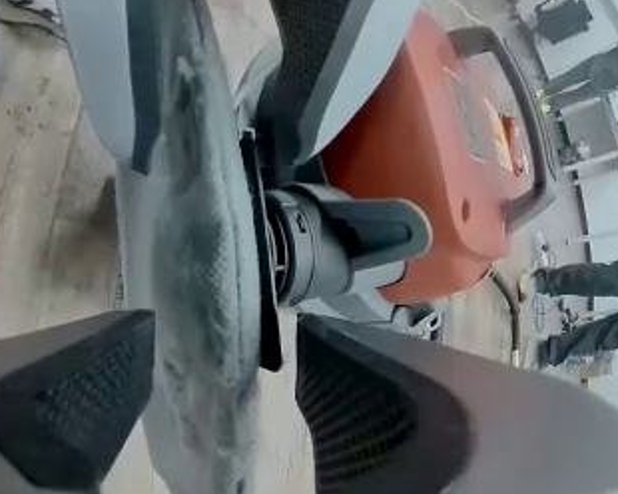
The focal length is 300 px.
Q1. In this picture, how far from the camera is the surface at column 471, row 78? In centimeters, please.
A1. approximately 22.3 cm

Q2. How far is the black inlet located at column 343, row 240 from where the picture was taken? In centimeters, please.
A2. approximately 15.8 cm

Q3. Tell me the distance from the viewpoint to the surface at column 26, row 202. In centimeters, please.
A3. approximately 33.2 cm

Q4. What is the distance between the camera and the surface at column 50, row 50? In centimeters, please.
A4. approximately 32.9 cm

Q5. From where the camera stands, is the surface at column 337, row 54 or the surface at column 473, row 88 closer?
A5. the surface at column 337, row 54

